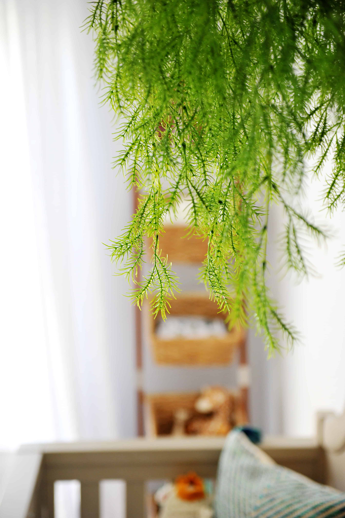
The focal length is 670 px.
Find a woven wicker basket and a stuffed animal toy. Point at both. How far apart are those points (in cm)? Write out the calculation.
Woven wicker basket: at (168, 409), depth ≈ 254.3 cm
Stuffed animal toy: at (213, 412), depth ≈ 253.1 cm
Offset across the image ≈ 17.0 cm
Depth offset = 254.3 - 253.1 = 1.2 cm
Distance = √(offset across the image² + depth offset²) = √(17.0² + 1.2²) = 17.0 cm
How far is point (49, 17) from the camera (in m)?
2.205
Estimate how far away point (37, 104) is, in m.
2.181
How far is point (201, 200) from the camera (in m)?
1.212
